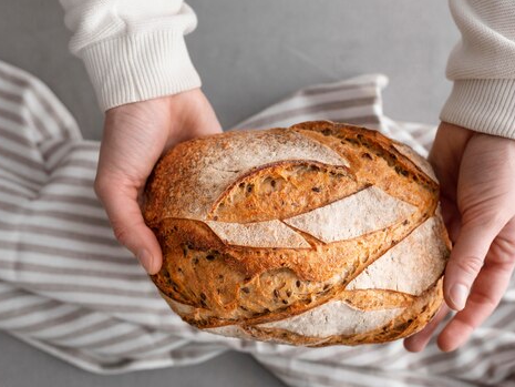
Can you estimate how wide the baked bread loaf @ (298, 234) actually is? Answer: 143 mm
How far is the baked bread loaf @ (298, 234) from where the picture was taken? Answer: Roughly 626 mm from the viewpoint.
